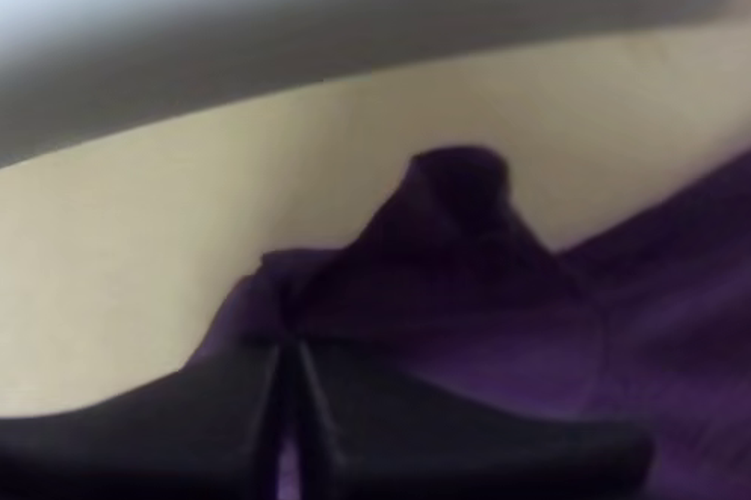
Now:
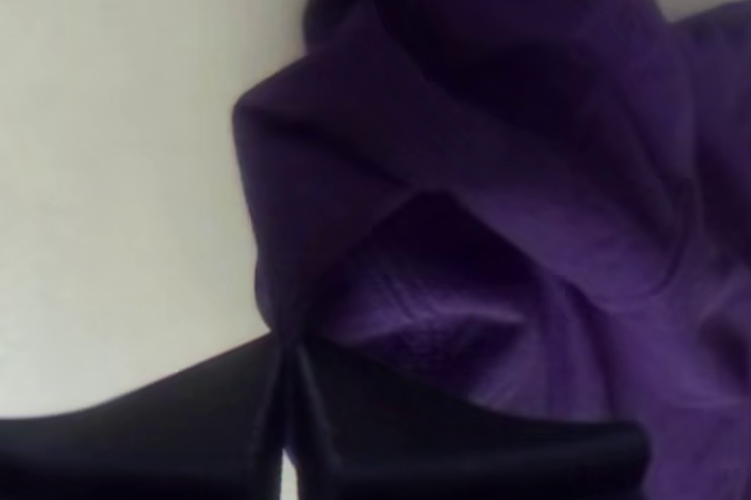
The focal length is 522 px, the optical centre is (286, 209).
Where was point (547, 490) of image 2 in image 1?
on the gripper
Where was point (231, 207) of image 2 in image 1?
hidden
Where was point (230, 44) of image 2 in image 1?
[33, 338]
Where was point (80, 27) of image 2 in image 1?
out of view
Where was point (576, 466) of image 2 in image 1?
on the gripper
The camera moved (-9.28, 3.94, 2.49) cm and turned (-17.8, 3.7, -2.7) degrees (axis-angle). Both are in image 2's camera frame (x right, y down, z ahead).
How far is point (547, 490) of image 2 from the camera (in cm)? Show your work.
In image 1: it moves with the camera, so can't triangulate
Estimated depth ≈ 3.7 cm
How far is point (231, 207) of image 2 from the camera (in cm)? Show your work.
In image 1: hidden, so can't triangulate
Estimated depth ≈ 15.0 cm
